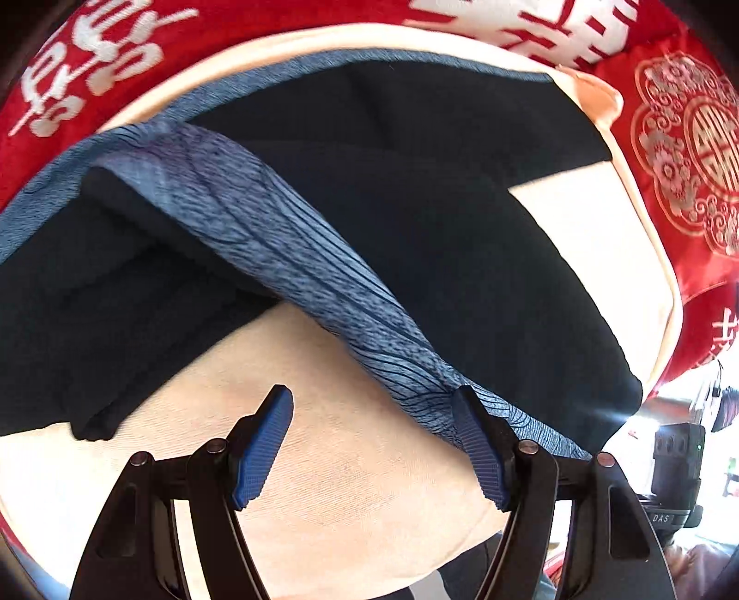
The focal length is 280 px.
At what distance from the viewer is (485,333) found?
0.18 metres

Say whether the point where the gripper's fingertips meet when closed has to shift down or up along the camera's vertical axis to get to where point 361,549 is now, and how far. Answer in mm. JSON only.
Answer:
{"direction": "down", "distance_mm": 139}

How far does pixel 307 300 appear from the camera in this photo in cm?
12.3

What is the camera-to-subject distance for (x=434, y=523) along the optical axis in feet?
0.56

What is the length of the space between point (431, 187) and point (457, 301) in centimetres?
7.3

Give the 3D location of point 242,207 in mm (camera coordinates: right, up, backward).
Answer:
(-55, 45, -108)

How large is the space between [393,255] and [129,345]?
0.545ft

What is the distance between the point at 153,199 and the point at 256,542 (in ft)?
0.70

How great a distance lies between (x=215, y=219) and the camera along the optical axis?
0.342 feet

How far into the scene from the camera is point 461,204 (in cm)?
16.8

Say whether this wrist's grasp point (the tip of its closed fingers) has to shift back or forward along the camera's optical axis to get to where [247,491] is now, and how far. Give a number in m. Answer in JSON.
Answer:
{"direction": "back", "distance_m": 0.068}

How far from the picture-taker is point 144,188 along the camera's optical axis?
0.09 meters

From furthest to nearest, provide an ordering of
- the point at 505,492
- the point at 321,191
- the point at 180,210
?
1. the point at 321,191
2. the point at 180,210
3. the point at 505,492

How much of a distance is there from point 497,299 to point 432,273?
0.174 ft

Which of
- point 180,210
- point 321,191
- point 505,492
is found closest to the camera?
point 505,492

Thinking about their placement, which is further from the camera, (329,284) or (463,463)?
(463,463)

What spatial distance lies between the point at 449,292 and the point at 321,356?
8.5cm

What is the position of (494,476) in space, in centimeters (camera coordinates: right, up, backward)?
(3.7, -4.9, -7.0)

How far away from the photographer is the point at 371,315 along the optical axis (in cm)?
12.4

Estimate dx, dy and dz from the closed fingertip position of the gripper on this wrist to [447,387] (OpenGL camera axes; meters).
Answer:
(0.038, -0.002, -0.005)

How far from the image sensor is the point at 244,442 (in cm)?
7.1

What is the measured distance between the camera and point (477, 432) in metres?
0.09

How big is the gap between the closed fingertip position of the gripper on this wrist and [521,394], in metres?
0.12

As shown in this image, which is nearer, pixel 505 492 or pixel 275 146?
pixel 505 492

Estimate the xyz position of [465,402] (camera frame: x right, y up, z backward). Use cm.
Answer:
(3.7, -3.6, -10.5)

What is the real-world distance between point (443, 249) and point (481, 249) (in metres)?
0.03

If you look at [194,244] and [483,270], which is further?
[483,270]
